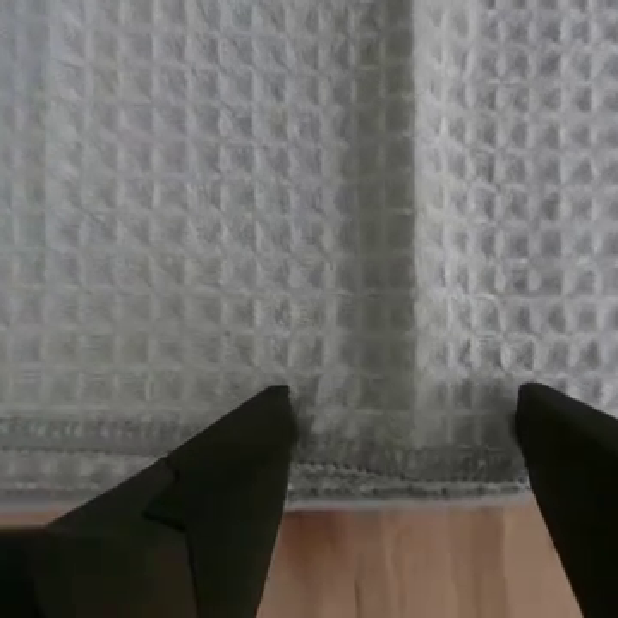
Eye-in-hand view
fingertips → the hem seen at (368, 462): 0.014 metres.
